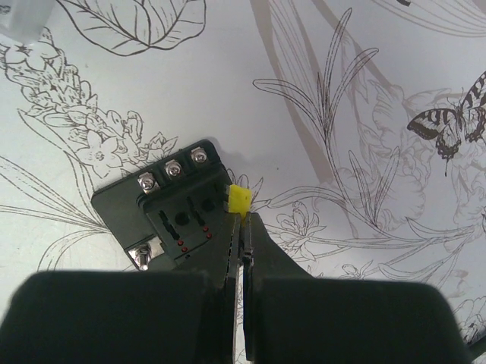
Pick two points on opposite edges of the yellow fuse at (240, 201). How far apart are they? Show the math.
True size ≈ 1.1 cm
Endpoints: (228, 200), (250, 203)
Size in pixels = √((250 − 228)² + (203 − 200)²) = 22 px
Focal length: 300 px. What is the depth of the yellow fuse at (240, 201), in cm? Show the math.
Depth = focal length × true size ÷ size in pixels = 300 × 1.1 ÷ 22 = 15.0 cm
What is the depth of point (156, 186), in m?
0.158
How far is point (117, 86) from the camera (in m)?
0.144
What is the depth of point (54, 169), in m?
0.146
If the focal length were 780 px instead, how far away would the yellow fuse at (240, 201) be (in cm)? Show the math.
Depth = focal length × true size ÷ size in pixels = 780 × 1.1 ÷ 22 = 39.0 cm
